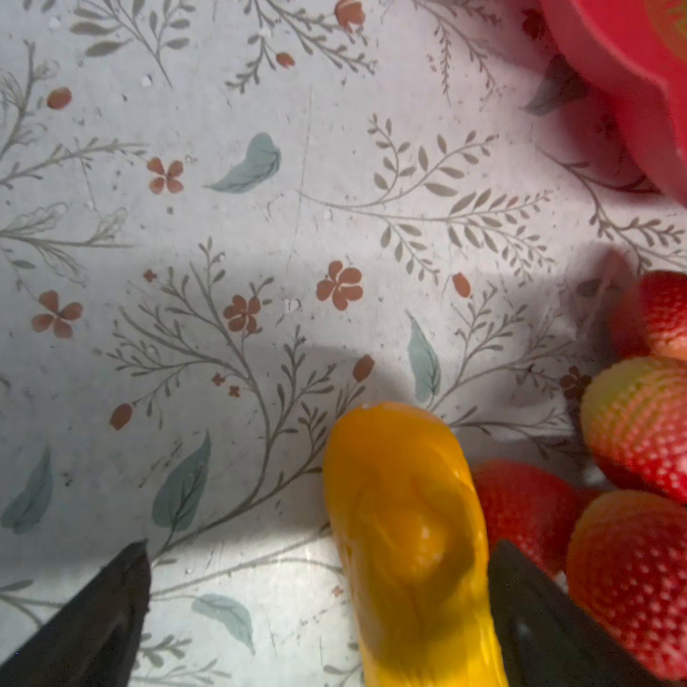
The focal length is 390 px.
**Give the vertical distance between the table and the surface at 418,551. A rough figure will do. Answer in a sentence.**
Its height is 47 millimeters.

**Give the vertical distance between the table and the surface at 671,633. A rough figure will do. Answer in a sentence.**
It's 66 millimeters up.

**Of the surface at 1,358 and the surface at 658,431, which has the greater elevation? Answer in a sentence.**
It's the surface at 658,431.

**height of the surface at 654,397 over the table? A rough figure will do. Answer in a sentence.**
It's 52 millimeters up.

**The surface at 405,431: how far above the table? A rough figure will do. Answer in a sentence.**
It's 35 millimeters up.

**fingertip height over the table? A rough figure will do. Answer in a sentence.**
The drop is 42 millimeters.

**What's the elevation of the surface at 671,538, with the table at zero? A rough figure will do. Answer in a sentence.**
Its height is 61 millimeters.

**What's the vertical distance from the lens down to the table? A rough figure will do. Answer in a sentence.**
It's 135 millimeters up.

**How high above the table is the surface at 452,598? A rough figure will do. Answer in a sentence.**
It's 47 millimeters up.

